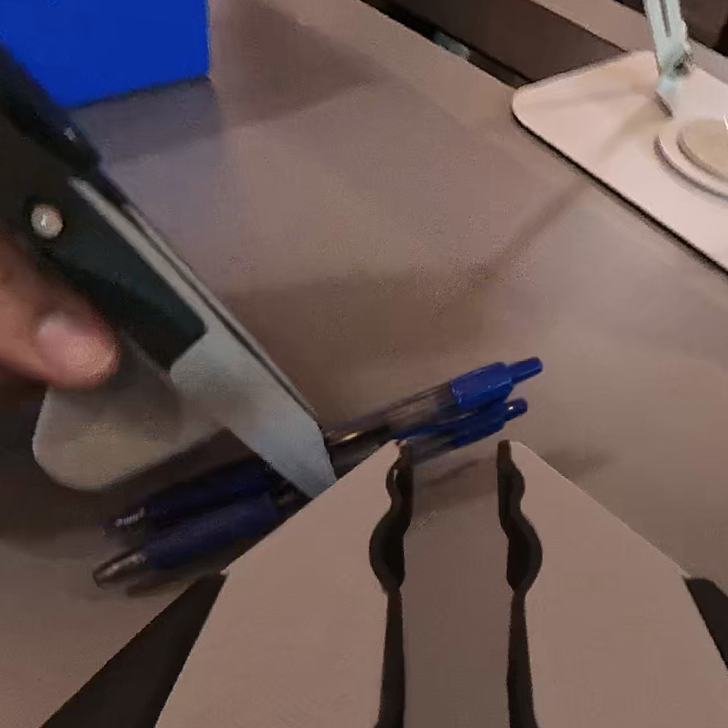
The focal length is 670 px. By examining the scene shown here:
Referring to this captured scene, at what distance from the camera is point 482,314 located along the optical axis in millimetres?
299

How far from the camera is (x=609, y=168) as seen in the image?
0.383 m

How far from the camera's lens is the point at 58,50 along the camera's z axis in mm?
362

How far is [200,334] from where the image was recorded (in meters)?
0.169

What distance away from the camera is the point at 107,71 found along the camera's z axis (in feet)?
1.250
